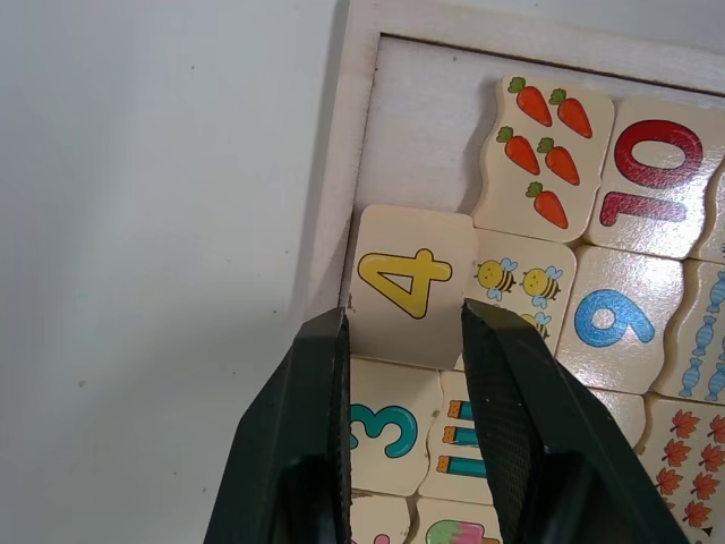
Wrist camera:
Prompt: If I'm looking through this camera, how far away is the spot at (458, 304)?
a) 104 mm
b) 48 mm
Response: a)

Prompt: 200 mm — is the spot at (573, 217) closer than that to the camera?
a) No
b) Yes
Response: b)

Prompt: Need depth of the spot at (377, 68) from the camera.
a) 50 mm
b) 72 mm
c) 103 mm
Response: c)

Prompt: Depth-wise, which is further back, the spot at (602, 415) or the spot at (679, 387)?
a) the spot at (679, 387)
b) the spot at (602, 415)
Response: a)

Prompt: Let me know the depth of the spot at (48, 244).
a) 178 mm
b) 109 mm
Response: b)

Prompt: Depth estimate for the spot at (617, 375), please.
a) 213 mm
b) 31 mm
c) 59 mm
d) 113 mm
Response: d)

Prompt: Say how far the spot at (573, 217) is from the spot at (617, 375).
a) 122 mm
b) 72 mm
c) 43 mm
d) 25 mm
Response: c)

